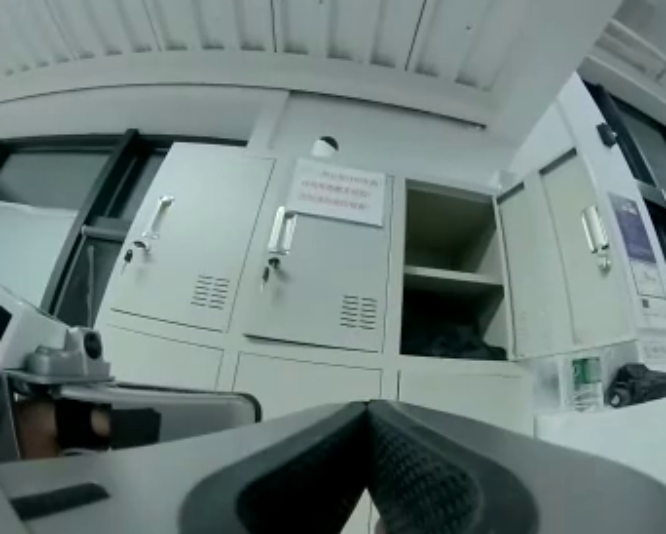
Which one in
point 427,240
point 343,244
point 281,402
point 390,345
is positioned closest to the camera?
point 281,402

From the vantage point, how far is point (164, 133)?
1708 millimetres

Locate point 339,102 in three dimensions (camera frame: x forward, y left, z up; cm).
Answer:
(146.5, -2.0, 88.5)

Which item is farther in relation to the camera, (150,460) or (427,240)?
(427,240)

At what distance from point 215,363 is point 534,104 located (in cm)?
166.5

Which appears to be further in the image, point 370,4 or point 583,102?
point 583,102

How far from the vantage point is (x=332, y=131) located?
1381 mm

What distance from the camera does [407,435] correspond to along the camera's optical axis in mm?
79

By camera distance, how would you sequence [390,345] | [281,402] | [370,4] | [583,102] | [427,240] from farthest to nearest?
[583,102] > [370,4] > [427,240] > [390,345] > [281,402]

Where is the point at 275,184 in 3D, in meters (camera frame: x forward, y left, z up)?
(0.668, 0.135, 0.190)

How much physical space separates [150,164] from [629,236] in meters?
2.96

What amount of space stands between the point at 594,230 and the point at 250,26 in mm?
1758

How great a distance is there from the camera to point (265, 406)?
485 mm

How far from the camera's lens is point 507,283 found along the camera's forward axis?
586mm

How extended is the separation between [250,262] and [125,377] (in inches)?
12.87

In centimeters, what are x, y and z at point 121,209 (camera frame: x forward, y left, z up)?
(161.2, 128.8, 33.9)

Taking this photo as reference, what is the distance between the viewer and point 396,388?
1.647 ft

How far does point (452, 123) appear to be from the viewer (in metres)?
1.44

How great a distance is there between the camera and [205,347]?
521mm

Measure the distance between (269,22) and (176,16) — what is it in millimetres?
540

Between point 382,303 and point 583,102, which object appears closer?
point 382,303

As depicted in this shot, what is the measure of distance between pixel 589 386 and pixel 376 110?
4.971 feet

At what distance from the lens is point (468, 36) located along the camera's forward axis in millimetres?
1137
